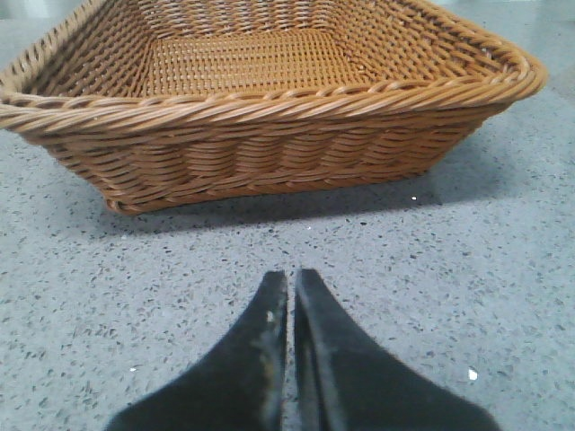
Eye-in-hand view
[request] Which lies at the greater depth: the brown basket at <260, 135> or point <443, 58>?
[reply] point <443, 58>
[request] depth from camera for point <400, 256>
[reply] about 19.7 cm
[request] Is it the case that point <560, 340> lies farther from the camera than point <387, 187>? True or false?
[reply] false
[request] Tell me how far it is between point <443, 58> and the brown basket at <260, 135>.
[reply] about 14.5 cm
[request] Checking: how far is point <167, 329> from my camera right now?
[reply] about 16.6 cm
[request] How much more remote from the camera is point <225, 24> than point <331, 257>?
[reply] about 24.6 cm
